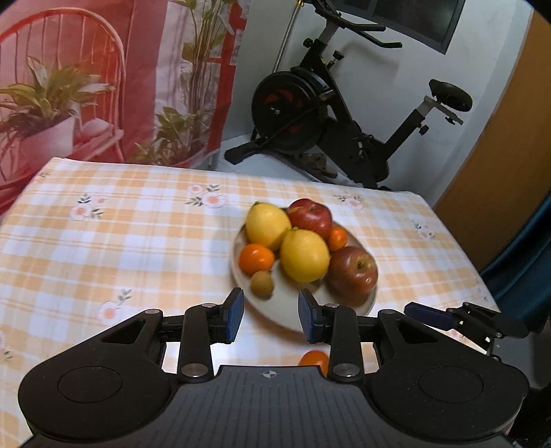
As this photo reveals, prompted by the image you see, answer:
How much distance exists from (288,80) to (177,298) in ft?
4.102

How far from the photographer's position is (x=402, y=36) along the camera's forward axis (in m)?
0.910

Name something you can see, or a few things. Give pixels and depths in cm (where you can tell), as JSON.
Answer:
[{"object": "table", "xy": [103, 234], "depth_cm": 29.5}, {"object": "wooden door", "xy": [499, 172]}, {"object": "exercise bike", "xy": [331, 113], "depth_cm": 120.4}, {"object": "beige plate", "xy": [276, 311]}]

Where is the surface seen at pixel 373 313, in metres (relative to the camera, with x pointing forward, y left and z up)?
(0.313, -0.138, -0.107)

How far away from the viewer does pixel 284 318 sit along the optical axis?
277mm

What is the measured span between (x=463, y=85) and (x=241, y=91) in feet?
4.037

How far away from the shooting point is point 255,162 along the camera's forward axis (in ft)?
4.668

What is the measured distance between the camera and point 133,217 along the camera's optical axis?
0.329 m

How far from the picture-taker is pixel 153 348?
0.073m

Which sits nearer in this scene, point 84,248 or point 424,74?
point 84,248

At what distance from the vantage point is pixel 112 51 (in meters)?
0.375

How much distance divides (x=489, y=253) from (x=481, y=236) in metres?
0.079

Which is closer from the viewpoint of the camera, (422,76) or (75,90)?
(75,90)

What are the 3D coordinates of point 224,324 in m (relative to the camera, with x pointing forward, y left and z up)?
(0.102, 0.019, -0.038)

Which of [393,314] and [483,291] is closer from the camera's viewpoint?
[393,314]

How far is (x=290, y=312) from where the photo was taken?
0.285 meters

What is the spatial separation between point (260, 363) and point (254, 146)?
1375 millimetres

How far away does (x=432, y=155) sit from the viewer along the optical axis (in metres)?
1.154
